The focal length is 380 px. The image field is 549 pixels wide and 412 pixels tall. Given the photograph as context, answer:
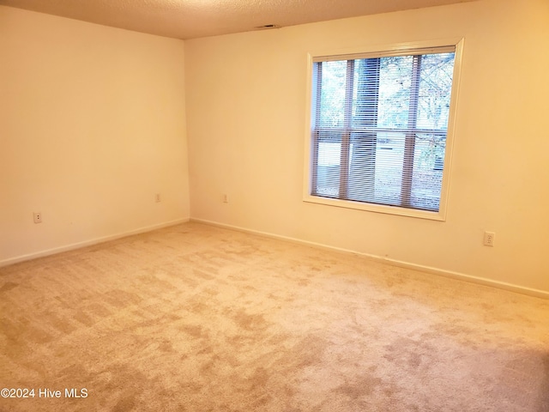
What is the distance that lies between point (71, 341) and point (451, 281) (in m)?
3.08

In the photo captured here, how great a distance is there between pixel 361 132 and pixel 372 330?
80.2 inches

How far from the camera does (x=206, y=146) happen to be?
505cm

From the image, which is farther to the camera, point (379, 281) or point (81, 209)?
point (81, 209)

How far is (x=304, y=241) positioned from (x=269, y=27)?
2409mm

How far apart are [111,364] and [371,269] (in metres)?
2.42

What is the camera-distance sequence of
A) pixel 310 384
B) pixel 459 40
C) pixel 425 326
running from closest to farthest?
pixel 310 384 → pixel 425 326 → pixel 459 40

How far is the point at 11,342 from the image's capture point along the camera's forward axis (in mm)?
2375

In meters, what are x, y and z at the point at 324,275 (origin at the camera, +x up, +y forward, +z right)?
(-0.65, 3.51, 0.47)

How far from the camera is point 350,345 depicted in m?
2.41

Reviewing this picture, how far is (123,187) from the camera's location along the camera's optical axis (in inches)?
179

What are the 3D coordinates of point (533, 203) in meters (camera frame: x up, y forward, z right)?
(0.02, 3.05, 2.10)

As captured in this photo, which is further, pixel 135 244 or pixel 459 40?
pixel 135 244

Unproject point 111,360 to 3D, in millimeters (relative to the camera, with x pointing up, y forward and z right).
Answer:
(-906, 2213, -956)

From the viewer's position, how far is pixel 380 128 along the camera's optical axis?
3.70 meters

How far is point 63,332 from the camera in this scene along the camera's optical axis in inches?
98.5

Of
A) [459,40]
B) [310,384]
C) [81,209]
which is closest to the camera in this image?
[310,384]

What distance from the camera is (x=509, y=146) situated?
307 cm

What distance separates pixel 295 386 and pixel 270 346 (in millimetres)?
393

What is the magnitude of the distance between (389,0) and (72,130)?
3328 mm

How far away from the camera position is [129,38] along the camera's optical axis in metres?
4.37

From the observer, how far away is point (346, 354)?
2.31 m

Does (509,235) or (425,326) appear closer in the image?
(425,326)
